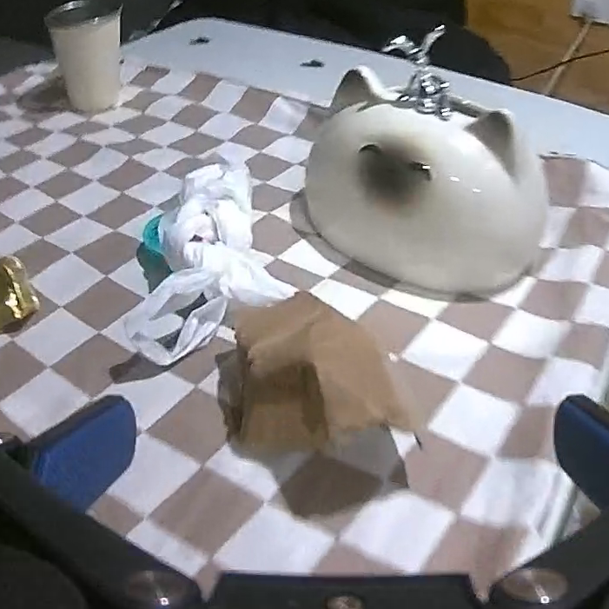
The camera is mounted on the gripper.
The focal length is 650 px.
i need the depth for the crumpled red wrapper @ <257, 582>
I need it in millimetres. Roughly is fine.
not visible
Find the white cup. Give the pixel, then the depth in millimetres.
<87, 56>, 597 millimetres
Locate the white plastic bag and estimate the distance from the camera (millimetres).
<211, 248>, 376 millimetres
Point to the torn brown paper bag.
<315, 378>
